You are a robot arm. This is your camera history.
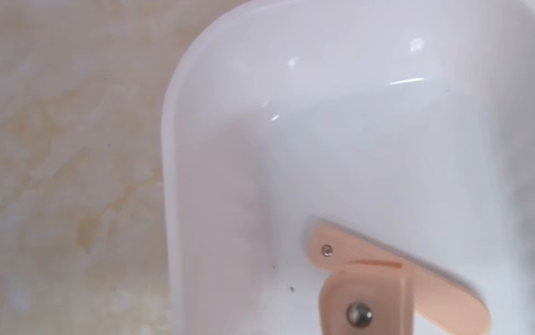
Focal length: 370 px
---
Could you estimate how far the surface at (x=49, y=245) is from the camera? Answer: around 0.260 metres
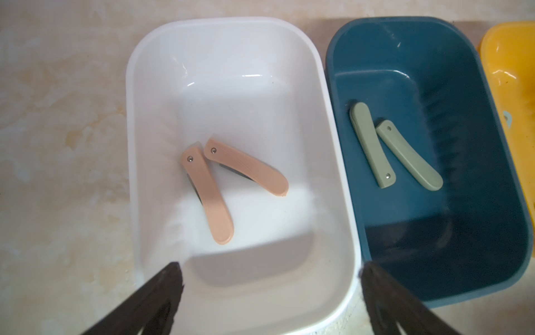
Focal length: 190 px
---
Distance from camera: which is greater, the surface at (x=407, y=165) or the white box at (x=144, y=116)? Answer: the surface at (x=407, y=165)
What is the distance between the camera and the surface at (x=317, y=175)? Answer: around 0.197 metres
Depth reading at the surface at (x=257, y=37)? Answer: around 0.182 metres
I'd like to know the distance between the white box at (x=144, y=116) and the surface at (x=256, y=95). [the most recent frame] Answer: around 0.117 metres
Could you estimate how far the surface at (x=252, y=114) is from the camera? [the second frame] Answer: around 0.219 metres
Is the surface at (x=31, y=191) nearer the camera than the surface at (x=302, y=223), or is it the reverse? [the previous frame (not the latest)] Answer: the surface at (x=302, y=223)
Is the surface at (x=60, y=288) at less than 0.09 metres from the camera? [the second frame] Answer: no
